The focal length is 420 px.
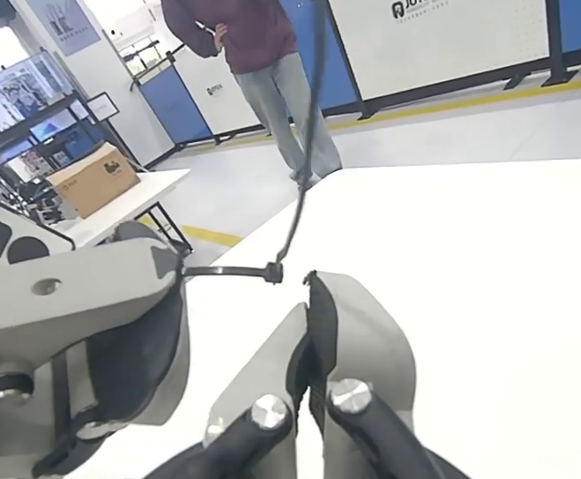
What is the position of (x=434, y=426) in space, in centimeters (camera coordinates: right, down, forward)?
(9.6, 12.2, 23.7)

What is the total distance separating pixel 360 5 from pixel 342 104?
684 mm

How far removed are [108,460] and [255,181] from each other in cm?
273.1

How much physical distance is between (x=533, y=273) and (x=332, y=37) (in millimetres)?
3034

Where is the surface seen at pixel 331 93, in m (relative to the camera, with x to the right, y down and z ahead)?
(0.356, -1.091, 3.304)

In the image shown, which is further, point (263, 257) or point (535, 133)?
point (535, 133)

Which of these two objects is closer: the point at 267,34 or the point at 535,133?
the point at 535,133

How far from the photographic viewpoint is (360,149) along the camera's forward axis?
2602mm

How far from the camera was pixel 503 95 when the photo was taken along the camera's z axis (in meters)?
2.21

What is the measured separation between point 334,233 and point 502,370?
30.3 cm

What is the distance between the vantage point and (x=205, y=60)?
4.16 meters

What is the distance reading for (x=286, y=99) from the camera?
2210 mm

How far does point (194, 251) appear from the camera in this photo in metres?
2.39

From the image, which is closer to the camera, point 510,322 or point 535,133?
point 510,322

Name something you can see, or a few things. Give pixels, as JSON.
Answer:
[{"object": "zip tie", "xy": [227, 271]}]

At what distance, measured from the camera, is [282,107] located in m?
2.23

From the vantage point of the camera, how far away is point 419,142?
2262mm

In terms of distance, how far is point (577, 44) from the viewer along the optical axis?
6.516 feet
